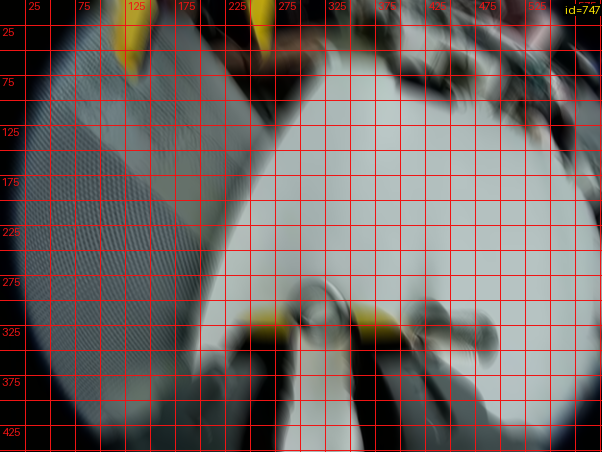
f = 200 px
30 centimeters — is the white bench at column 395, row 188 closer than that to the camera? Yes
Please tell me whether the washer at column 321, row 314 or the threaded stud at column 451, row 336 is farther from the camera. washer
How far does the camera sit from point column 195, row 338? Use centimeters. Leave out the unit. 11.9
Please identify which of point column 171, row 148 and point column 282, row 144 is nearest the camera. point column 171, row 148
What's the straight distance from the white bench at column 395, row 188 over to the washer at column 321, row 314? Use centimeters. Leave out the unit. 12.0
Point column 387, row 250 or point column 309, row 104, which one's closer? point column 387, row 250
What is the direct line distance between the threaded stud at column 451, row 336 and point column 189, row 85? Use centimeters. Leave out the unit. 24.0
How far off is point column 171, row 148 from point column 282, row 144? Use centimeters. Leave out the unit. 10.9
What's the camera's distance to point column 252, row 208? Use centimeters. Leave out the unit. 16.1
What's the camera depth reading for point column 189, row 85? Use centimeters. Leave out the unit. 10.6
